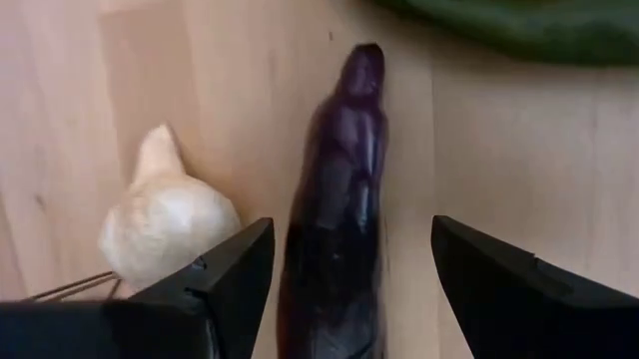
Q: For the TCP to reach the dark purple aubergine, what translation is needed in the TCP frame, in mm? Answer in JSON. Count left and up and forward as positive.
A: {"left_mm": 5, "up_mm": 15, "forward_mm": -6}
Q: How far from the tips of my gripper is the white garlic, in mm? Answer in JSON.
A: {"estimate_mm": 61}
